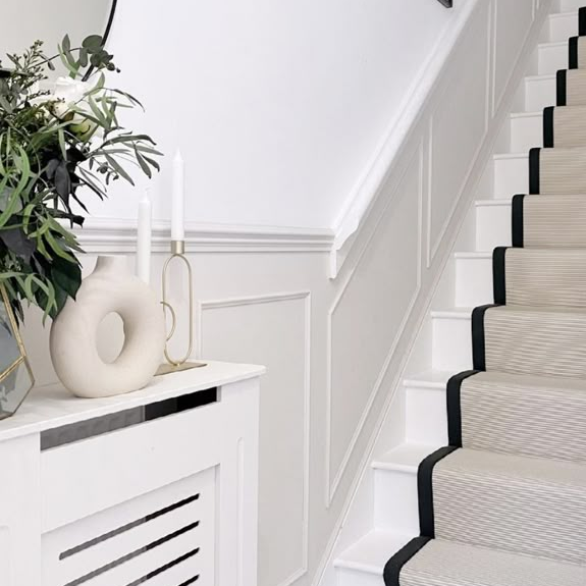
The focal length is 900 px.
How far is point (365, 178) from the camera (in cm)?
255.9
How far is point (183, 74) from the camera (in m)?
1.838
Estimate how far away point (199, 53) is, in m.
1.879
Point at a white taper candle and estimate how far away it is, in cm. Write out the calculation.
Pixel: (144, 238)
Edge pixels: (146, 283), (147, 190)
Size in pixels = √((147 − 146)² + (283 − 190)²) = 93 px
Physical size ≈ 16.9 cm
Distance from the camera = focal length × physical size ÷ size in pixels = 900 × 16.9 ÷ 93 = 163.5 cm
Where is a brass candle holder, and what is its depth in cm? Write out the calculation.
Pixel: (168, 306)
Edge pixels: (176, 241), (178, 370)
Size in pixels = √((178 − 176)² + (370 − 241)²) = 129 px
Physical size ≈ 24.8 cm
Distance from the camera = focal length × physical size ÷ size in pixels = 900 × 24.8 ÷ 129 = 173.0 cm
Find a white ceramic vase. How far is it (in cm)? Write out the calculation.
Pixel: (86, 329)
Edge pixels: (90, 396), (122, 260)
Size in pixels = √((122 − 90)² + (396 − 260)²) = 140 px
Physical size ≈ 22.2 cm
Distance from the camera = focal length × physical size ÷ size in pixels = 900 × 22.2 ÷ 140 = 142.7 cm
